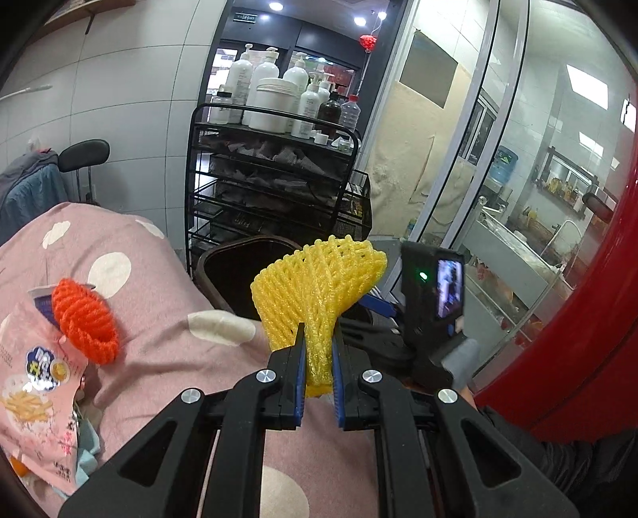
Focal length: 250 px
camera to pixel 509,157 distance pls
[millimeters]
about 719mm

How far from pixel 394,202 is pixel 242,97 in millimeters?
about 1505mm

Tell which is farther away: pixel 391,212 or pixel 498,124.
pixel 391,212

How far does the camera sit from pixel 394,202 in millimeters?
about 1845mm

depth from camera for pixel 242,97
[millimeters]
about 589mm

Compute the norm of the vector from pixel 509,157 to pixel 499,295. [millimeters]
about 596mm

